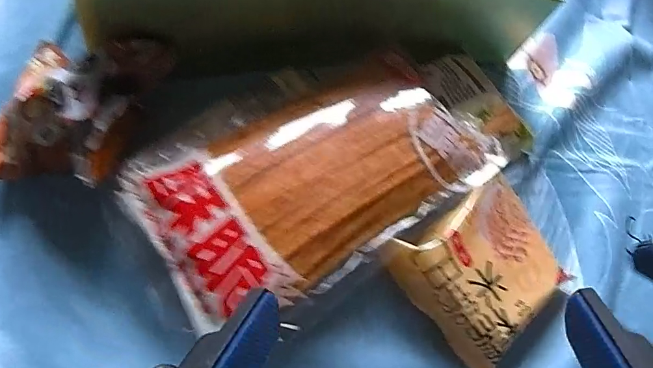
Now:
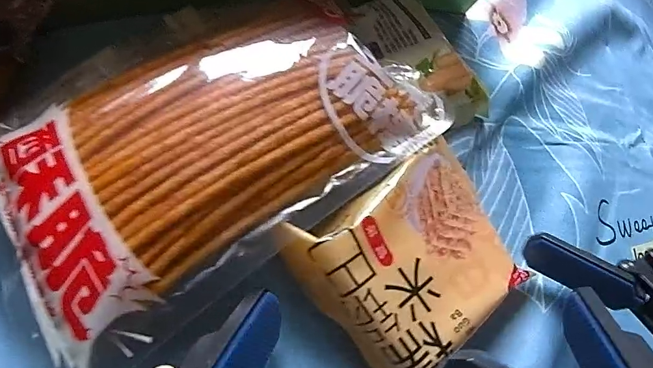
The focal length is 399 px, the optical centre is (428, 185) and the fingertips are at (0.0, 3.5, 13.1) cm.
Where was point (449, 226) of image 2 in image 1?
[510, 238]
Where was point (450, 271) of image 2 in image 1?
[513, 272]
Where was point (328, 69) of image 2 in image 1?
[416, 121]
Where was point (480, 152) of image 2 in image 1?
[528, 181]
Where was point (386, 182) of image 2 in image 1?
[462, 205]
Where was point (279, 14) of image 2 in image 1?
[368, 75]
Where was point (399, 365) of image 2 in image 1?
[478, 341]
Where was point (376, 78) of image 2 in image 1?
[451, 127]
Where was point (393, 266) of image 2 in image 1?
[472, 267]
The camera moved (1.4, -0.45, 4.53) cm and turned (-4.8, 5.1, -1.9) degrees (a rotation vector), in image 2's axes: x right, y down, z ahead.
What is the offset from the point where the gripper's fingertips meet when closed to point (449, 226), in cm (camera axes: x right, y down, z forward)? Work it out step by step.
Match in image 1: (510, 238)
Lens distortion: too large to triangulate
Estimated depth ≈ 14.1 cm
Right of the camera = (x - centre x) * depth / focal length = (449 - 428) * 14.1 / 399 = 0.7 cm
Down from the camera = (y - centre y) * depth / focal length = (226 - 185) * 14.1 / 399 = 1.4 cm
Offset = (right, down, depth) - fingertips = (0.7, 1.4, 14.1) - (0.0, 3.5, 13.1) = (0.7, -2.1, 1.0) cm
Would closing now pinch that exact spot? no
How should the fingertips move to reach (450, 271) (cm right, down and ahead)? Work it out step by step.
Match in image 1: (513, 272)
Lens distortion: small
Corrected for the turn = (513, 272) rotated by (4.8, -5.1, 1.9) degrees = (473, 239)
Disparity in y = 239 - 271 = -32 px
Pixels from centre = 239 - 185 = 54 px
Depth = (focal length * move down - pixels from centre * move ahead) / disparity = (399 * (-0.45) - 54 * 4.53) / (-32) = (-179.55 - 244.62) / (-32) = -424.17 / (-32) = 13.3 cm
Right of the camera = (x - centre x) * depth / focal length = (450 - 428) * 13.3 / 399 = 0.7 cm
Down from the camera = (y - centre y) * depth / focal length = (271 - 185) * 13.3 / 399 = 2.9 cm
Offset = (right, down, depth) - fingertips = (0.7, 2.9, 13.3) - (0.0, 3.5, 13.1) = (0.7, -0.6, 0.2) cm
Would closing now pinch that exact spot? yes
